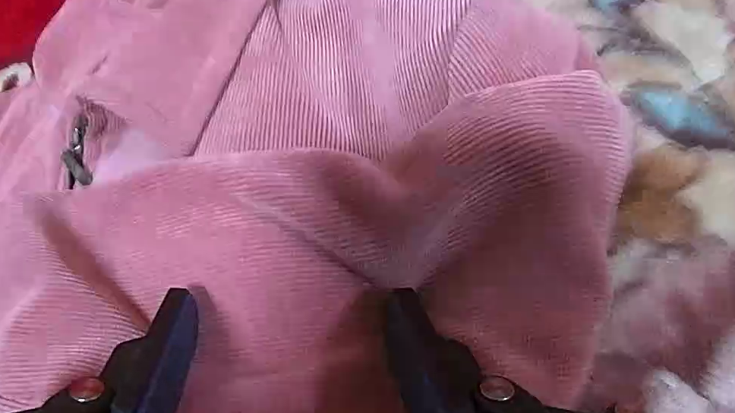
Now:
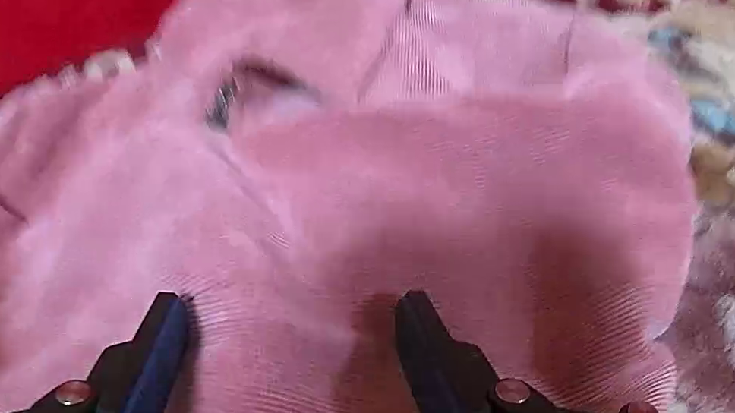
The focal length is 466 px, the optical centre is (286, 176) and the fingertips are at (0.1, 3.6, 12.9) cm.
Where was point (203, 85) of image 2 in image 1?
[65, 116]
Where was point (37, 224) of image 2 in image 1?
out of view
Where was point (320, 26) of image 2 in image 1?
[171, 33]
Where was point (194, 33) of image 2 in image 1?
[65, 49]
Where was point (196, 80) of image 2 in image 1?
[61, 109]
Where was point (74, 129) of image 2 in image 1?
out of view
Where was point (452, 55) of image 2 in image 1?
[322, 58]
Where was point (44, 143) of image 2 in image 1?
out of view
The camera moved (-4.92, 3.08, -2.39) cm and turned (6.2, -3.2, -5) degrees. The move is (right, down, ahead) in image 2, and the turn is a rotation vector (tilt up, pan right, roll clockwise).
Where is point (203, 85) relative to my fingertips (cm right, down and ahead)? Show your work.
In image 1: (65, 116)
Lens distortion: too large to triangulate
Depth ≈ 24.4 cm
Right of the camera ≈ -4.5 cm
Down from the camera ≈ -4.9 cm
From the fingertips = (right, down, depth) − fingertips = (-4.5, -4.9, 24.4) − (0.1, 3.6, 12.9) = (-4.6, -8.5, 11.5) cm
If I closed now, would that point be between the fingertips? no
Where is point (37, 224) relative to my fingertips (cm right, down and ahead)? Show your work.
In image 1: out of view, so can't triangulate
Depth ≈ 22.6 cm
Right of the camera ≈ -13.5 cm
Down from the camera ≈ 2.6 cm
From the fingertips = (right, down, depth) − fingertips = (-13.5, 2.6, 22.6) − (0.1, 3.6, 12.9) = (-13.6, -1.0, 9.7) cm
If I closed now, would that point be between the fingertips? no
